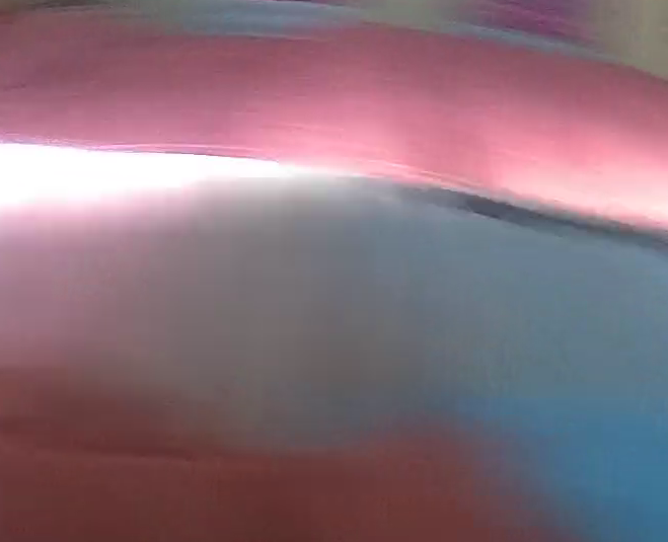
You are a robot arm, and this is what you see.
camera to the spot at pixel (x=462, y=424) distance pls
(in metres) Roughly 0.212 m.
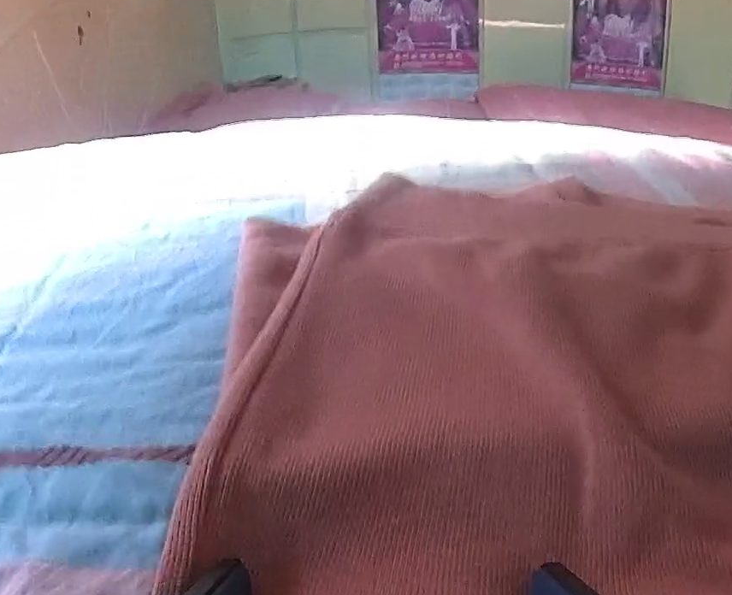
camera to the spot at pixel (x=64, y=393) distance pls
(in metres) Roughly 0.220 m.
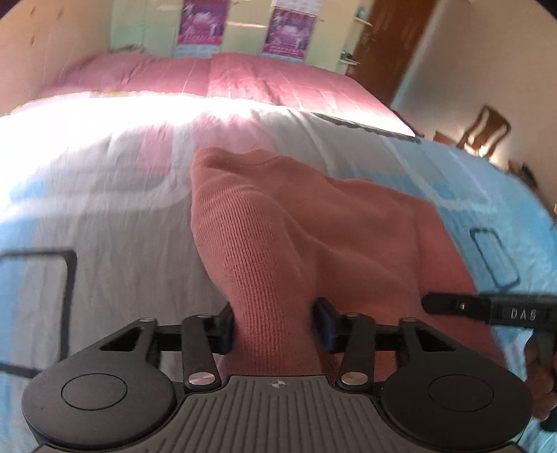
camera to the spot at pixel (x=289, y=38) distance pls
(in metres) Roughly 1.823 m.
